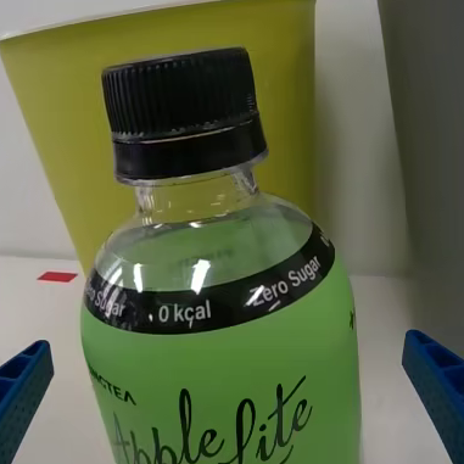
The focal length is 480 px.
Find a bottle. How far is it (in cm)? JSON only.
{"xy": [223, 368], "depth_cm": 8.1}
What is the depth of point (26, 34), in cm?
22.3
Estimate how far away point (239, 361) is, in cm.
8.2
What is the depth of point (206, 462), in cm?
8.7
